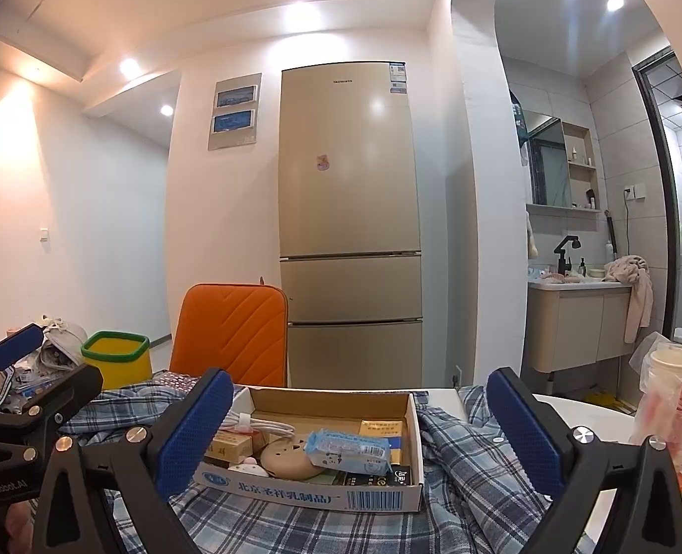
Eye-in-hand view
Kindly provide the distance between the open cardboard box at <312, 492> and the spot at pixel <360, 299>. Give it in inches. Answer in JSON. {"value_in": 35.4}
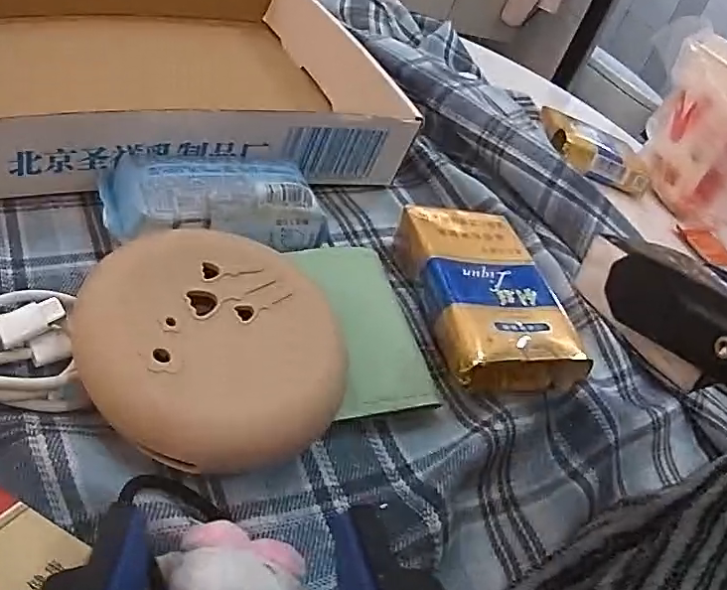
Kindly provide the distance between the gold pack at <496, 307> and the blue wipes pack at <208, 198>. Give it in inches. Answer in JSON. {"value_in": 4.3}
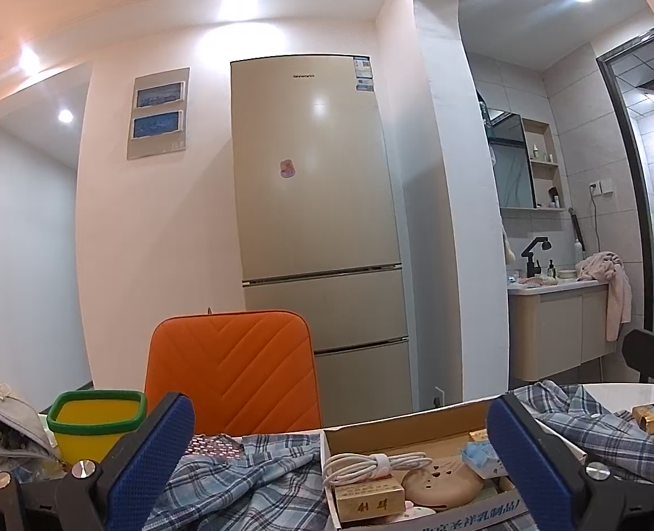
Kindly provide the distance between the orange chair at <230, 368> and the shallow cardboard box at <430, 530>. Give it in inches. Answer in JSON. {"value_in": 18.1}
